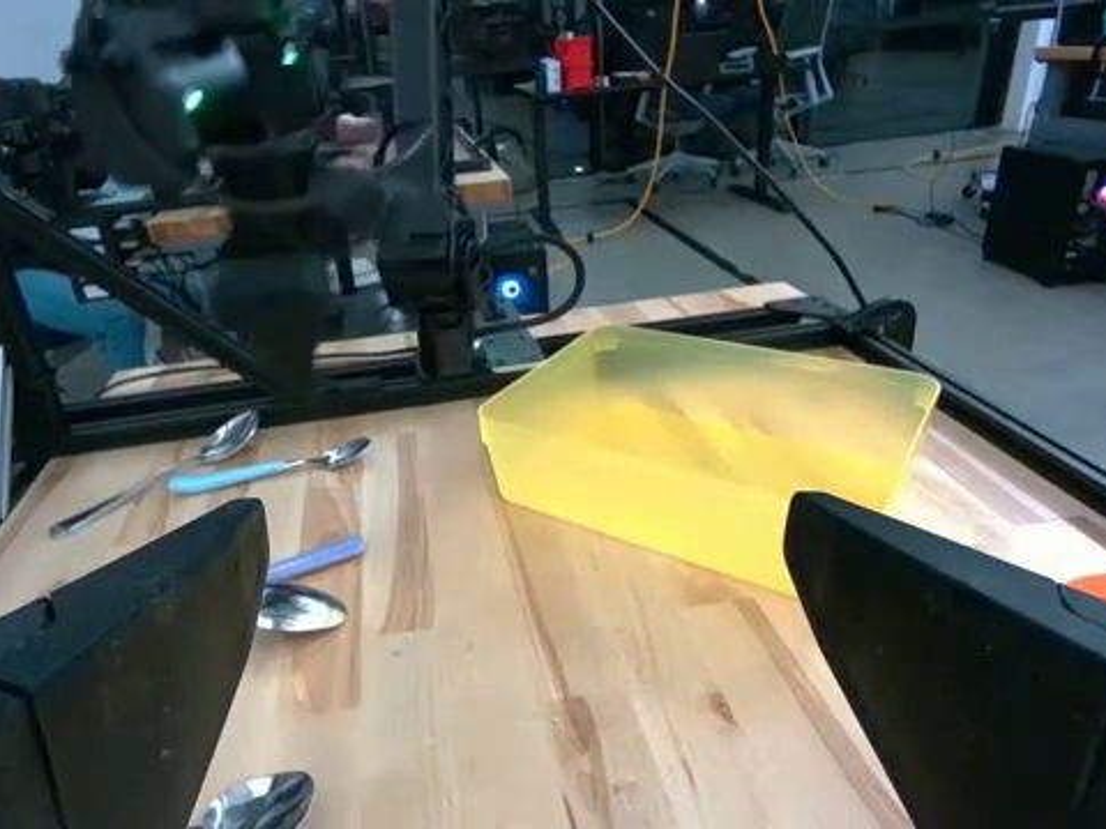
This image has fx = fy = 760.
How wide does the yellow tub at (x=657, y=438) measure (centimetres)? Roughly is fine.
27cm
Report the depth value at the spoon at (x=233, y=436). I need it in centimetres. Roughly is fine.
62cm
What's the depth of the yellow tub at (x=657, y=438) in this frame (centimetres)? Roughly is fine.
58cm
